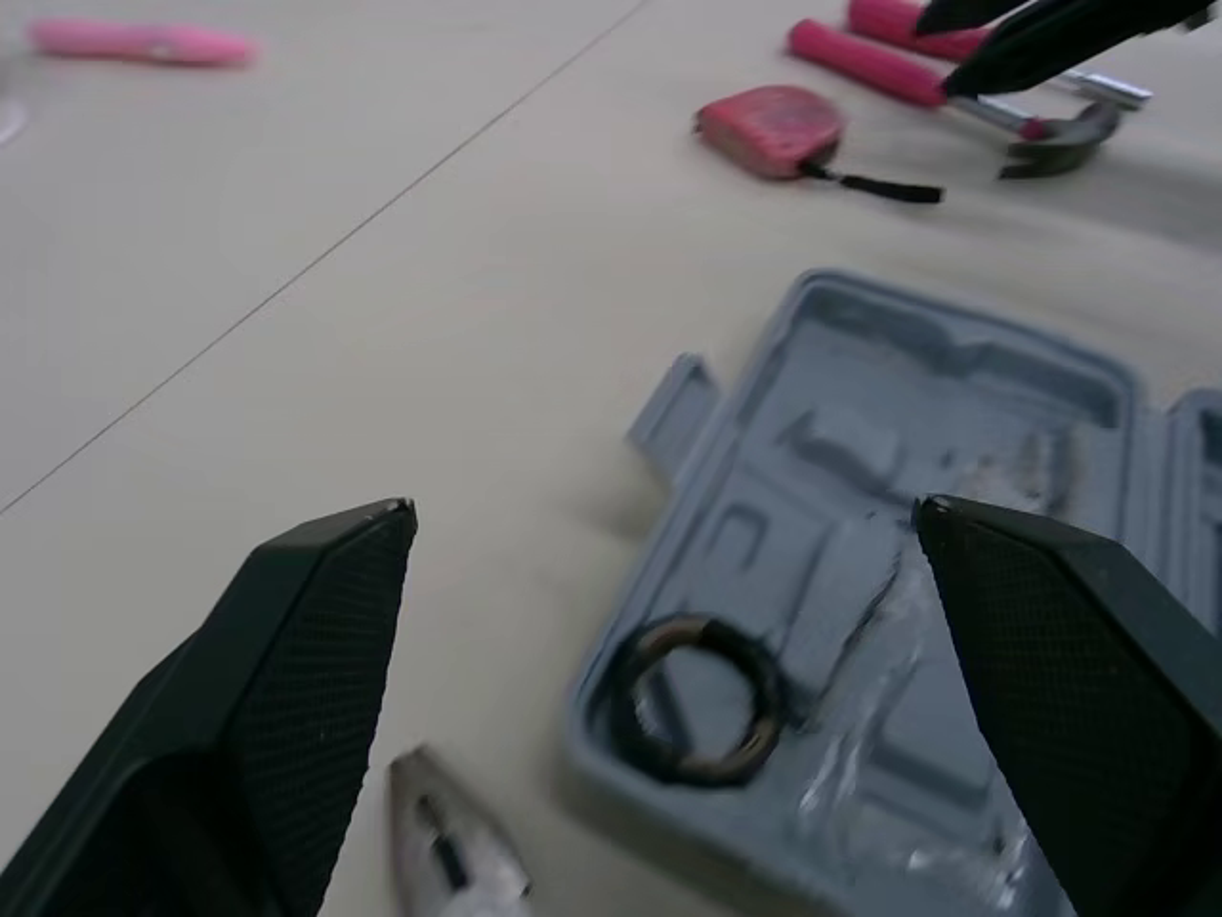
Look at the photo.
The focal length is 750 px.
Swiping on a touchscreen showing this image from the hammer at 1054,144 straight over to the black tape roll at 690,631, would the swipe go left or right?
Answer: left
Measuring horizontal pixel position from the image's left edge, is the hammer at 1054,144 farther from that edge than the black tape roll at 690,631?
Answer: yes
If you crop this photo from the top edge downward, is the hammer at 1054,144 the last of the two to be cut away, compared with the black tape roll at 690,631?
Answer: no
